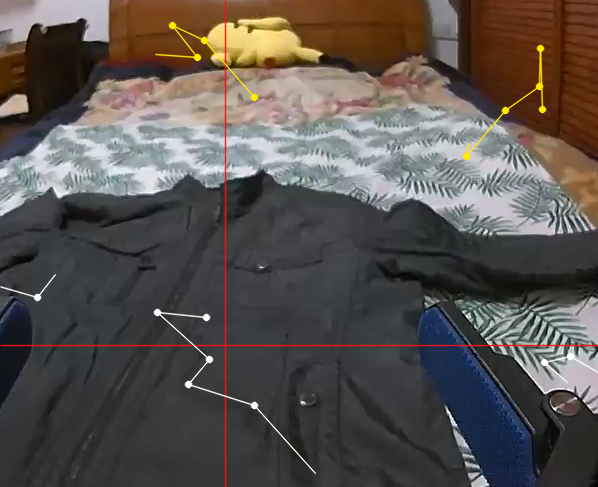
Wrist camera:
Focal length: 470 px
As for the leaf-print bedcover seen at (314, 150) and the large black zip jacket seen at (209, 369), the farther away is the leaf-print bedcover.
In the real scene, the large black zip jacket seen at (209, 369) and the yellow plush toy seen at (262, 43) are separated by 160.4 centimeters, point to point.
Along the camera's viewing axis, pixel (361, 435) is 32.5 centimeters out.
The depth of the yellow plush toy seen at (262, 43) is 172.1 centimeters.
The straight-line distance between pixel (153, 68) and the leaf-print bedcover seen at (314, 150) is 112.8 centimeters.
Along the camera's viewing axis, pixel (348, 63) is 177.0 centimeters out.
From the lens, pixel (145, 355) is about 40.7 centimeters away.
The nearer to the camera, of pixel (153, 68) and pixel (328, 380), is pixel (328, 380).
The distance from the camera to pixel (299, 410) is 35.1 centimeters.
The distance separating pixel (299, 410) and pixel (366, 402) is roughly 5.3 centimeters.
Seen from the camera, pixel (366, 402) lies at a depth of 35.9 centimeters.
